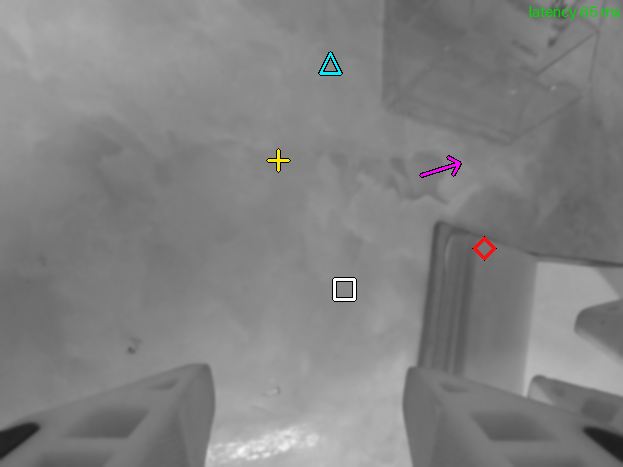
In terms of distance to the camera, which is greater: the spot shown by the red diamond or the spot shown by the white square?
The spot shown by the red diamond is more distant.

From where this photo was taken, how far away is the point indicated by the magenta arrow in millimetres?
Depth: 226 mm.

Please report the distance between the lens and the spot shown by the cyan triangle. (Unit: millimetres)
Close to 180 mm.

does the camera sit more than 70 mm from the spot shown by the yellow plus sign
Yep.

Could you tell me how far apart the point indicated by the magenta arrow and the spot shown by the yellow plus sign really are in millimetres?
roughly 115 mm

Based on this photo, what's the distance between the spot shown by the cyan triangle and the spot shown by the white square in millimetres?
I'd say 102 mm.

